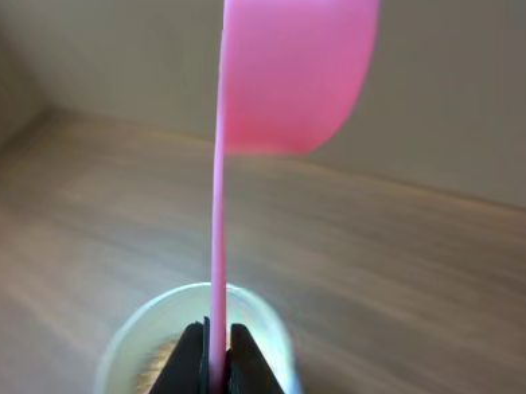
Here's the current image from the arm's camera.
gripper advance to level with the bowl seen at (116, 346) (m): 0.23
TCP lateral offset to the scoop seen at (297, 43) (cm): 2 to the right
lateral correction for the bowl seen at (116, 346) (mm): 96 to the left
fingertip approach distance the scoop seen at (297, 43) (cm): 4
